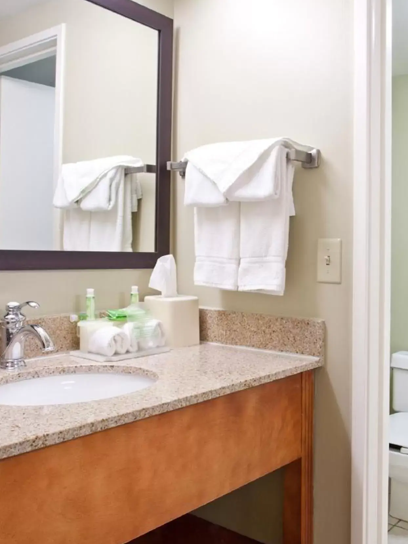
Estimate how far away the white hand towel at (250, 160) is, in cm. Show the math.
Opposite edges: (185, 159), (312, 148)
Physical span ≈ 34.3 cm
Span in the image = √((312 - 185)² + (159 - 148)²) = 127 px
Focal length ≈ 590 px
Distance = focal length · physical span / span in the image = 590 · 34.3 / 127 = 159.3 cm
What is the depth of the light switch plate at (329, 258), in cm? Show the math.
Opposite edges: (329, 238), (329, 283)
Physical span ≈ 12.0 cm
Span in the image = 283 - 238 = 45 px
Distance = focal length · physical span / span in the image = 590 · 12.0 / 45 = 157.3 cm
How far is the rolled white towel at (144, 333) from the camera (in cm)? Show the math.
Opposite edges: (124, 332), (162, 325)
Physical span ≈ 10.3 cm
Span in the image = √((162 - 124)² + (332 - 325)²) = 39 px
Distance = focal length · physical span / span in the image = 590 · 10.3 / 39 = 155.8 cm
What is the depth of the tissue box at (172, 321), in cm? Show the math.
Opposite edges: (143, 306), (198, 306)
Physical span ≈ 15.7 cm
Span in the image = 198 - 143 = 55 px
Distance = focal length · physical span / span in the image = 590 · 15.7 / 55 = 168.4 cm
